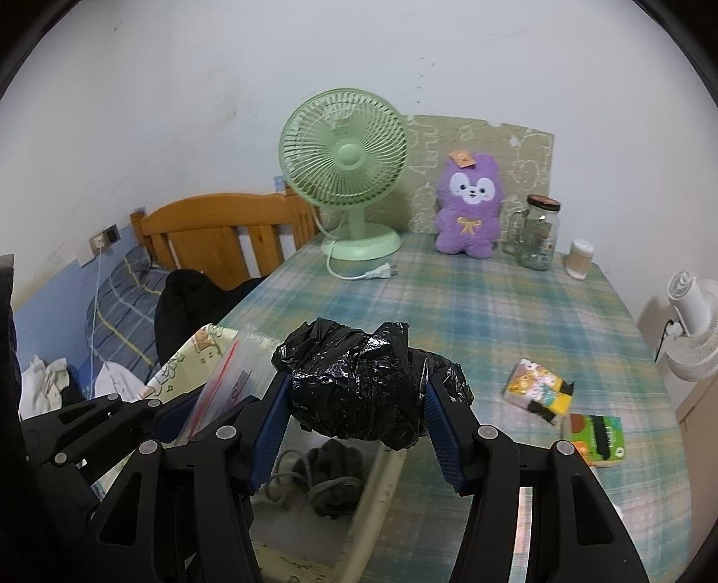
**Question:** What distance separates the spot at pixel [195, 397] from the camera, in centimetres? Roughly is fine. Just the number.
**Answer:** 12

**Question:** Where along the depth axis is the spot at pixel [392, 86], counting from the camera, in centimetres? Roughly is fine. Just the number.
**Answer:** 45

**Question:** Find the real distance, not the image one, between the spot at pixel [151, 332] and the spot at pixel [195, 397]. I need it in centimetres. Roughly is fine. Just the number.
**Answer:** 80

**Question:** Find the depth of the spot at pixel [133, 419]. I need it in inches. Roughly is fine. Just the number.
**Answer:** 4

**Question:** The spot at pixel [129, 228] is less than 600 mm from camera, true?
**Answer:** no

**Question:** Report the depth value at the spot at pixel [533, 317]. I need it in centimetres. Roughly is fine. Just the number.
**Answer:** 36

